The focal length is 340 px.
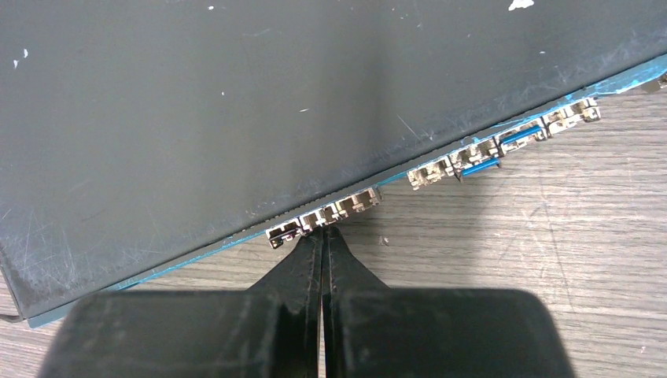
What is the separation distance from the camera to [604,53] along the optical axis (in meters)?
0.087

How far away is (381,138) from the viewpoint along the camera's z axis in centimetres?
10.1

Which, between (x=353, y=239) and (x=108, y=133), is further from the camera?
(x=353, y=239)

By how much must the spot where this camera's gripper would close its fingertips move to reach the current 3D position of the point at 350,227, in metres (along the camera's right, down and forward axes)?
(0.012, -0.003, 0.001)

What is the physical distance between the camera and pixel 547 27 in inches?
3.50

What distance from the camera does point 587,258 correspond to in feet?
0.425

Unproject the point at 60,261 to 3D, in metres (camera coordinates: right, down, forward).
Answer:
(-0.106, 0.027, 0.133)

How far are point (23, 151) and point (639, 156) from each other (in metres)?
0.232

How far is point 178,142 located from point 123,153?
2.4 centimetres

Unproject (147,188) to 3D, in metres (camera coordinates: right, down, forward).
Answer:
(-0.064, -0.002, 0.120)

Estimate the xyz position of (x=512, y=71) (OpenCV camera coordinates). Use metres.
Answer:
(0.050, -0.033, 0.092)

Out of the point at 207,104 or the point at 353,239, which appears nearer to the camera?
the point at 207,104

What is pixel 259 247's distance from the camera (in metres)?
0.161

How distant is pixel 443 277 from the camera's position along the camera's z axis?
143 mm

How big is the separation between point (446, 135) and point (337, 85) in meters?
0.035

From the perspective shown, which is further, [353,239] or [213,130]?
[353,239]

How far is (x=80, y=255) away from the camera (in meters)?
0.130

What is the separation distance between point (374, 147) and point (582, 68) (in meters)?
0.058

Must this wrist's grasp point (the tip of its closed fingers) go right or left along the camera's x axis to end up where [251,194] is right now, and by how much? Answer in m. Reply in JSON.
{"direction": "left", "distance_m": 0.023}

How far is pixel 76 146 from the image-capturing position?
0.408ft

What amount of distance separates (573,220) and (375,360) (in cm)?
13.3

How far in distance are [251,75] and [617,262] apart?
149mm

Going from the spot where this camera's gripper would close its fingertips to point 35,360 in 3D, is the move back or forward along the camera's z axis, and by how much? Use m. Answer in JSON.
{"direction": "forward", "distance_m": 0.052}

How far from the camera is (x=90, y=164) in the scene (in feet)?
0.407

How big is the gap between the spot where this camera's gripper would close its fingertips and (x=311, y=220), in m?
0.039
